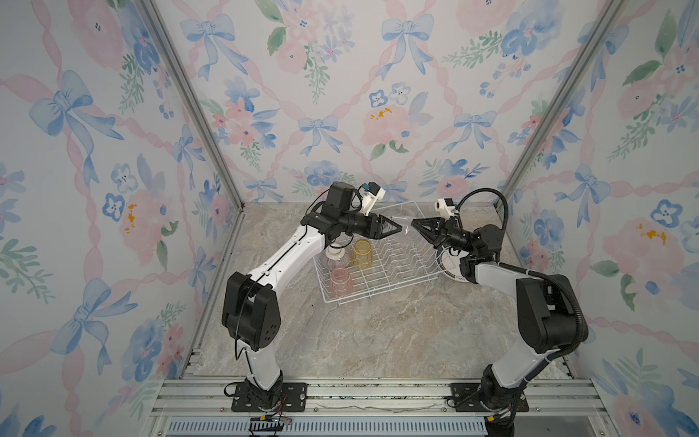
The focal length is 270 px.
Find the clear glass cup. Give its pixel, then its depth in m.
(431, 305), 0.925 m
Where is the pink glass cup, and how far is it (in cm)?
(341, 284), 87.1 cm
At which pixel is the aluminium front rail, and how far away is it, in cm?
(334, 409), 74.2 cm
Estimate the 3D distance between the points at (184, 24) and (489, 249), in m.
1.006
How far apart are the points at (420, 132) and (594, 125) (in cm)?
50.4
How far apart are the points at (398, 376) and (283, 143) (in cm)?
89.4
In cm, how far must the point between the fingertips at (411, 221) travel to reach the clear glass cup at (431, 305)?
33.3
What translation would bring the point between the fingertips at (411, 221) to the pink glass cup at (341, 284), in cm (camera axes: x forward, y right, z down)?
9.7, -20.5, 19.8
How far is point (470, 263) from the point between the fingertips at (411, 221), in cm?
19.0
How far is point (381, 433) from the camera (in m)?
0.708
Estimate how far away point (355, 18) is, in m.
0.749
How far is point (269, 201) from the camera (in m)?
1.251
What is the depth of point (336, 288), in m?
0.874
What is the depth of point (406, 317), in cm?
90.5
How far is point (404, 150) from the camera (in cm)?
106.3
